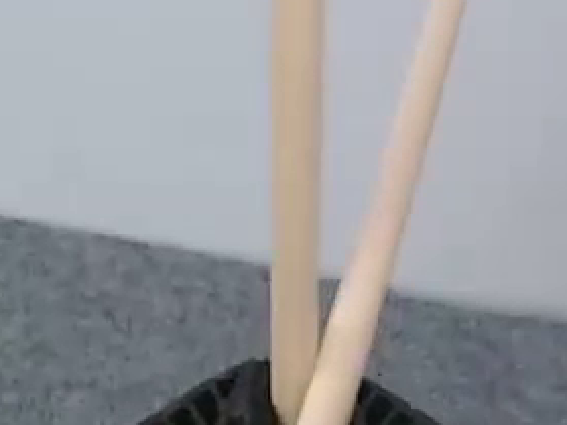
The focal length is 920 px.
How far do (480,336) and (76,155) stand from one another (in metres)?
0.22

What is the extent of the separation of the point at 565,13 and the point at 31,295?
274mm

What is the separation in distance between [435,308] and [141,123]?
0.17m

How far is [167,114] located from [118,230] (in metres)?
0.09

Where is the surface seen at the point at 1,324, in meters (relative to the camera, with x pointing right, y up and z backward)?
(-0.130, -0.051, -0.435)

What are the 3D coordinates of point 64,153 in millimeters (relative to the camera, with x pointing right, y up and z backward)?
(-110, 30, -471)

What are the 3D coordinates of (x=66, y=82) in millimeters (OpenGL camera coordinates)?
(-102, 61, -440)

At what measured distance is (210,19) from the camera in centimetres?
39.8

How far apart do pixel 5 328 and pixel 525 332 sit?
0.24 m

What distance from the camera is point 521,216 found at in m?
0.43

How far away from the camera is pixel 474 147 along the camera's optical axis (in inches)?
16.28

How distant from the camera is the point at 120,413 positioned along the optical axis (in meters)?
0.40

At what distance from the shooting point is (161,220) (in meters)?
0.48

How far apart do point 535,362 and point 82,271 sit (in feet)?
0.73

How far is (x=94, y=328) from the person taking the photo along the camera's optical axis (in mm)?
434

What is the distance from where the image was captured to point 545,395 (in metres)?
0.42

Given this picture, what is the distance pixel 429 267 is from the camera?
0.47 m

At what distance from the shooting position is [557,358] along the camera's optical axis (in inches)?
17.04
